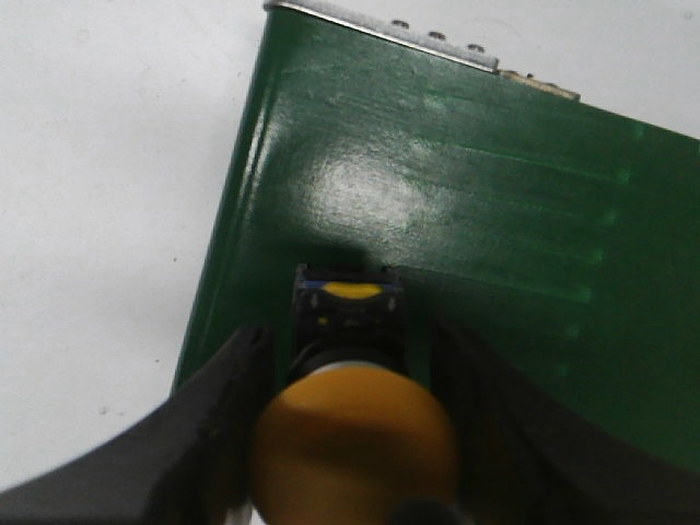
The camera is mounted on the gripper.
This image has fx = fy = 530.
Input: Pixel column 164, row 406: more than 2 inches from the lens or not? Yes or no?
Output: Yes.
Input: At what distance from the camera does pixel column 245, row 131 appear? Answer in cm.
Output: Maybe 18.3 centimeters.
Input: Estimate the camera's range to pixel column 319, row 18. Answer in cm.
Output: About 17.6 centimeters.
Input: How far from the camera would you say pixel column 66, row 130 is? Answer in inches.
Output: The camera is 9.4 inches from pixel column 66, row 130.
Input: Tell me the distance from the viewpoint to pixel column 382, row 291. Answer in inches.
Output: 5.1 inches or so.
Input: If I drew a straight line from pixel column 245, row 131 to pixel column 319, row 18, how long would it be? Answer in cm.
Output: approx 4.5 centimeters
